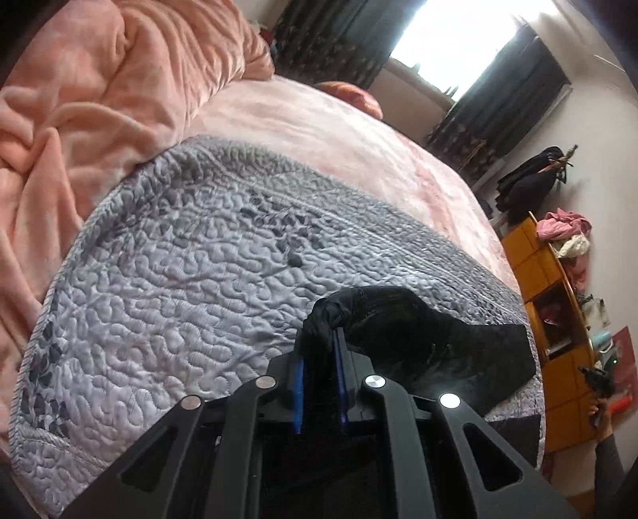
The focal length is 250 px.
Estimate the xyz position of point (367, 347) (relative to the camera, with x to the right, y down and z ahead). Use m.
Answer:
(0.030, 0.046, 0.143)

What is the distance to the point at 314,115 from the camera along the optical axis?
2.562 ft

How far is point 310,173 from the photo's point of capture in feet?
1.703

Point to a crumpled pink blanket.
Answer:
(80, 104)

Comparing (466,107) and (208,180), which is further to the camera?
(466,107)

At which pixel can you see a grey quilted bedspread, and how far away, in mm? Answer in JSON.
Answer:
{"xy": [180, 288], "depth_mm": 262}

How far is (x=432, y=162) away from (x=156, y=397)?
1530mm

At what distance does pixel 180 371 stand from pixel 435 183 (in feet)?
3.759

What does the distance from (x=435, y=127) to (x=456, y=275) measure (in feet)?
9.835

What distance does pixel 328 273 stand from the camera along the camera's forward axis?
381 millimetres

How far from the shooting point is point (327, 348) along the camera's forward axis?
113 mm

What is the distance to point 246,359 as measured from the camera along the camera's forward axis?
0.259 m

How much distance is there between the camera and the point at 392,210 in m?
0.595

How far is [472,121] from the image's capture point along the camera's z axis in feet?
7.512

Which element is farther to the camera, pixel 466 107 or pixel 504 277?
pixel 466 107

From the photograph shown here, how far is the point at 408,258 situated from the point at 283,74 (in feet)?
9.114

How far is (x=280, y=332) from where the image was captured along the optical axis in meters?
0.296

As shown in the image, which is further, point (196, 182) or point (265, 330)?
point (196, 182)

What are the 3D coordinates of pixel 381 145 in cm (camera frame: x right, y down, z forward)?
(26.5, -53.4, 91.1)
